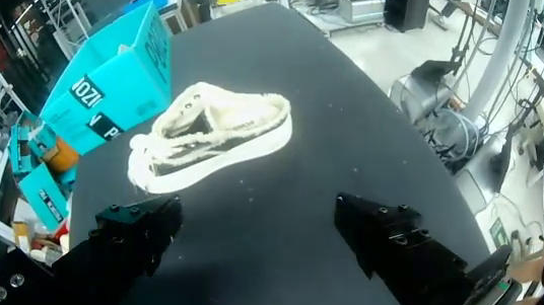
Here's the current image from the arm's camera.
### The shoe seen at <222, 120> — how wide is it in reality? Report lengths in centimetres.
11.9 cm

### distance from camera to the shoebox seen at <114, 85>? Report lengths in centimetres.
32.6 cm

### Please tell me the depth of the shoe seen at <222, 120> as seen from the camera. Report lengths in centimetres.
31.8 cm

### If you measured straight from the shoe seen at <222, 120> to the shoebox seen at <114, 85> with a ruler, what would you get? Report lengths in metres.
0.220 m

